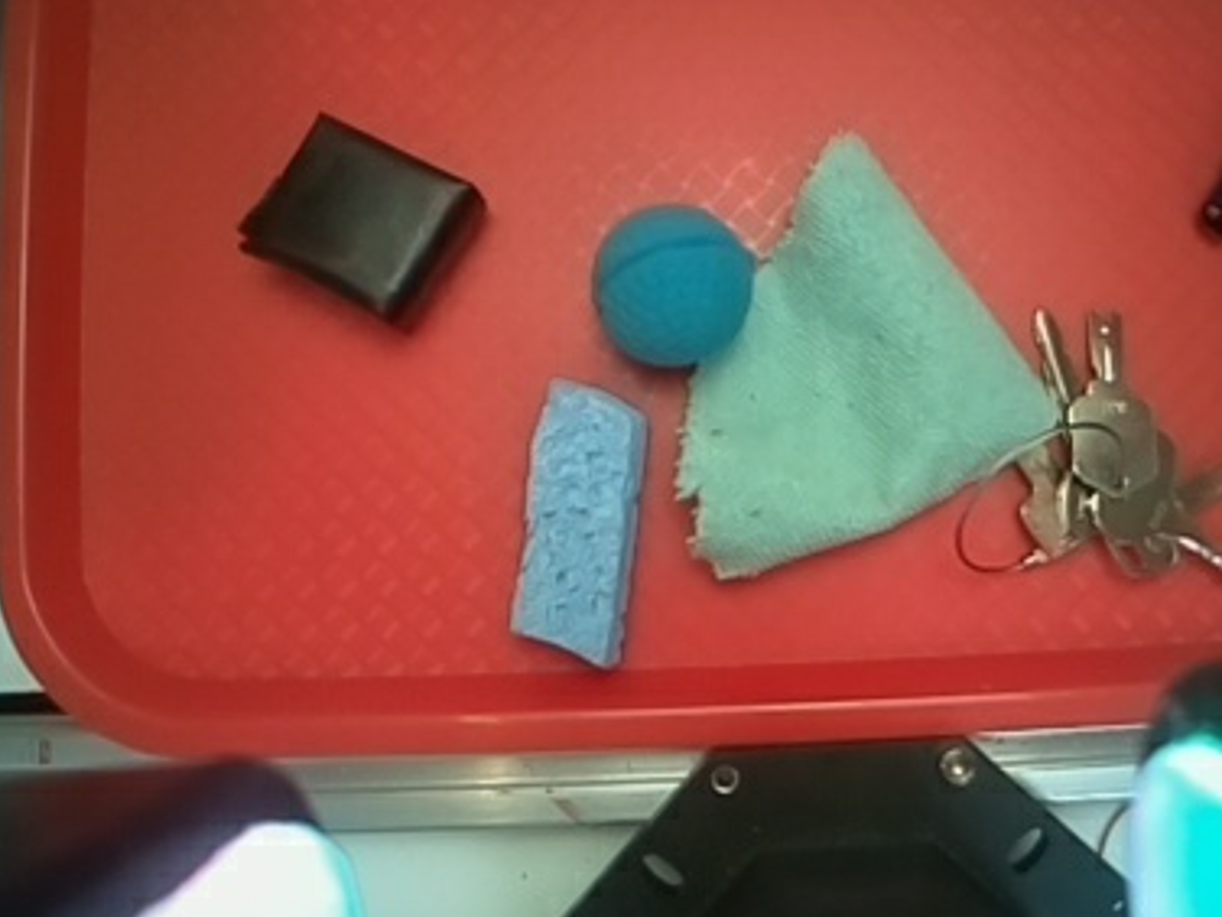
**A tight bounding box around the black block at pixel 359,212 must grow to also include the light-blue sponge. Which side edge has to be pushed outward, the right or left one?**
right

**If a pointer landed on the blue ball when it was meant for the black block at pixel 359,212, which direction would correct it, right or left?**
left

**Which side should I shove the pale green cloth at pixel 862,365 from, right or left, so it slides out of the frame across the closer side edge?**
left

